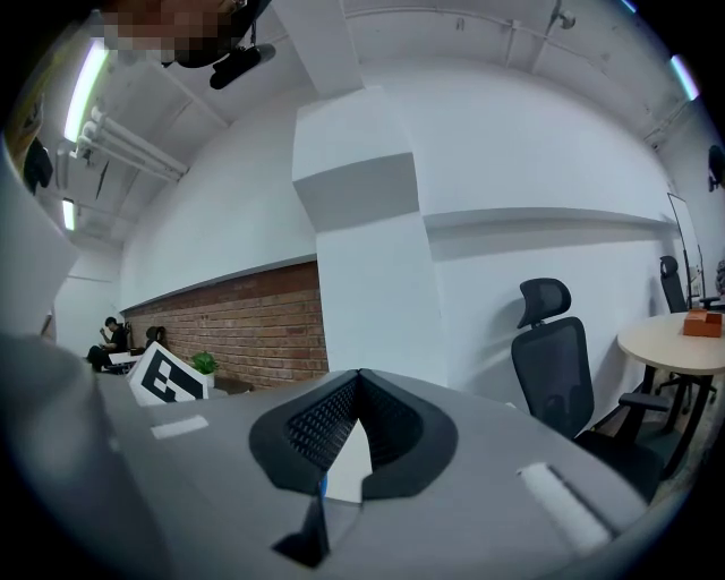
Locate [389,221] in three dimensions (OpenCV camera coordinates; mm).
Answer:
(98, -235, 585)

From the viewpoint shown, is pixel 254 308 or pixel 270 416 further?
pixel 254 308

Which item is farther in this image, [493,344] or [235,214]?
[235,214]

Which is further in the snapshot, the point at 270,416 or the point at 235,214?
the point at 235,214

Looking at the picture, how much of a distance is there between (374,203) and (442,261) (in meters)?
0.387

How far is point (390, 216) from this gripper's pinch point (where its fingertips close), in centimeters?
57.7

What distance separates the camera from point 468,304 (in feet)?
2.187

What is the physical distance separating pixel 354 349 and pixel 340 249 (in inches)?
14.23

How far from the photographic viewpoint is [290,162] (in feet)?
2.561

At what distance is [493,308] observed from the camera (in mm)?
639

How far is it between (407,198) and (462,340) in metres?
0.616

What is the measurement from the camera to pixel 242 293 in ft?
3.058

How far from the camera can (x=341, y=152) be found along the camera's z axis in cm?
47.9

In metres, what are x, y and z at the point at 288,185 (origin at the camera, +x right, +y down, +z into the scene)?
(-0.376, -0.522, 0.762)

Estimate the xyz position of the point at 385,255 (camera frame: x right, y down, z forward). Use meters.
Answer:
(0.083, -0.108, 0.578)

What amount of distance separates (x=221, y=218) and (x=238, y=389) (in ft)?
3.560

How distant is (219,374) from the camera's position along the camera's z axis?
3.134ft

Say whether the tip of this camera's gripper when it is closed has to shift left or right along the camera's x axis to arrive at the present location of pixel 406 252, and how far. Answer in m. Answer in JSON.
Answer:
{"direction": "right", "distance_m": 0.158}

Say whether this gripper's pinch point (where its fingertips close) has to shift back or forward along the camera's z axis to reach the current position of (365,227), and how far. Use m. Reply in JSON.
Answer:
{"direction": "forward", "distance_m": 0.496}

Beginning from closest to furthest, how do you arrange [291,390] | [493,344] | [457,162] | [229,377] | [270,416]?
[270,416]
[291,390]
[457,162]
[493,344]
[229,377]

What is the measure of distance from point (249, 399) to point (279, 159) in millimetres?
1177

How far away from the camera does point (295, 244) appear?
0.717 m

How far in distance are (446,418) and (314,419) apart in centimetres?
5.5

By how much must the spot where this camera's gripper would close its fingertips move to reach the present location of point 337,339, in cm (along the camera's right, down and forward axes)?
(-8.1, 13.5, 48.6)

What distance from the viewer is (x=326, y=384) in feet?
0.293

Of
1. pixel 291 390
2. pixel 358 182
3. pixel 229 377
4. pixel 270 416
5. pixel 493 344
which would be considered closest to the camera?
pixel 270 416

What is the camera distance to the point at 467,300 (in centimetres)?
66.9
